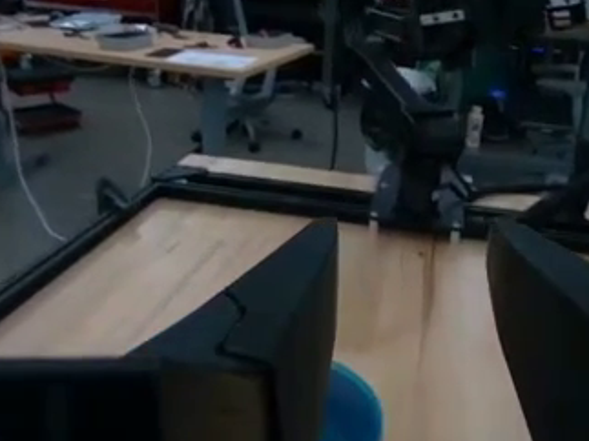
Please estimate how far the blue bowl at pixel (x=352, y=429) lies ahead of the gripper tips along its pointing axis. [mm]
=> 203 millimeters
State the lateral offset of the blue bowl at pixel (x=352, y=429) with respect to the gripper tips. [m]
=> Left 0.023 meters
